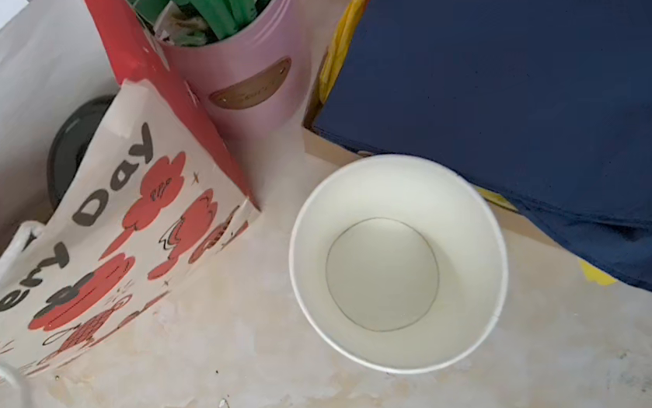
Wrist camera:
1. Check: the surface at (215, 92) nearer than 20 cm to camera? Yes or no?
no
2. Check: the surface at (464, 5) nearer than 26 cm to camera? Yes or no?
no
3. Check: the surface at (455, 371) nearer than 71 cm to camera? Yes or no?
yes
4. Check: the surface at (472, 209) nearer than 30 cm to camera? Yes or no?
yes
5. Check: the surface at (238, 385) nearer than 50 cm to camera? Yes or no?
yes
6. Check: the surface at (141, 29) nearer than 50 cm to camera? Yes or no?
yes
